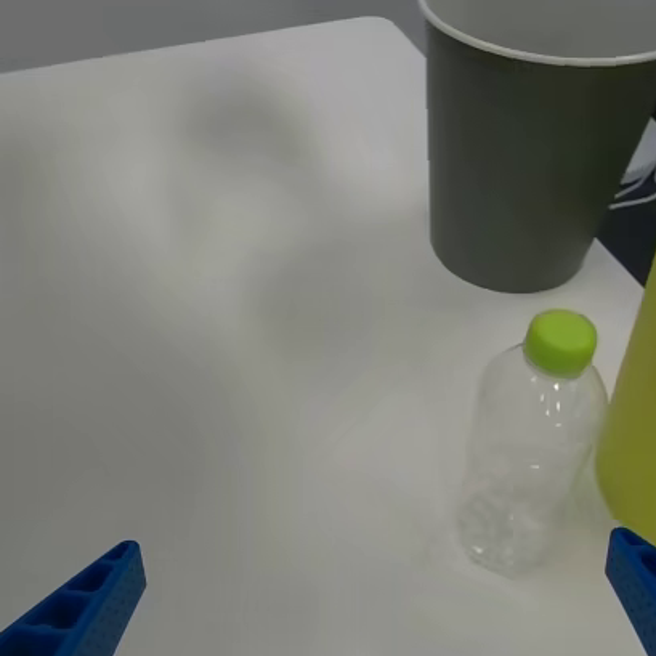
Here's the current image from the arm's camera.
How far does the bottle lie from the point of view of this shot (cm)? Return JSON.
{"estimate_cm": 29.9}

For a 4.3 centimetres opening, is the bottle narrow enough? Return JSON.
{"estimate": false}

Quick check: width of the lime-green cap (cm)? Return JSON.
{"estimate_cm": 3.0}

